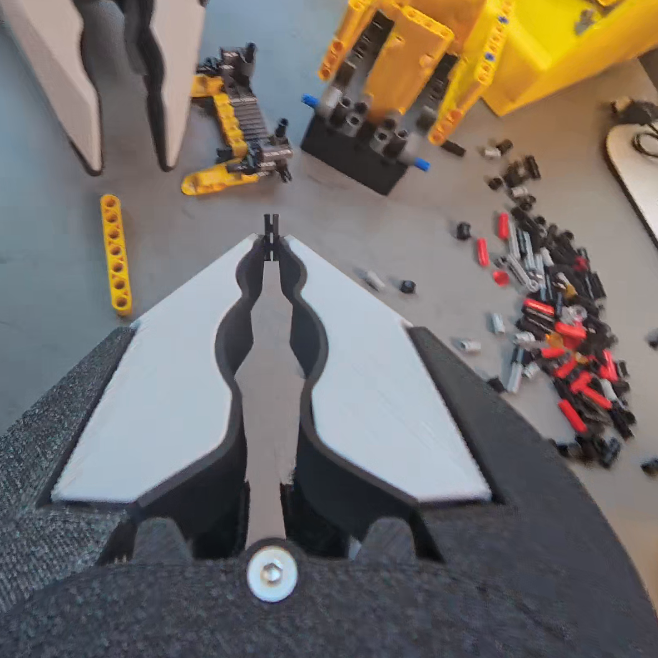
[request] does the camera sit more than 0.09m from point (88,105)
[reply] Yes.
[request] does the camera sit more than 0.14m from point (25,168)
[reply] Yes.
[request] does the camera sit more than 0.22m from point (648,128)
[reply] Yes.
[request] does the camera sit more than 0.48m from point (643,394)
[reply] No.
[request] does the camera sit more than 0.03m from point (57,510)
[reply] Yes.
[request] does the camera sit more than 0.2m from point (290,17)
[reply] Yes.
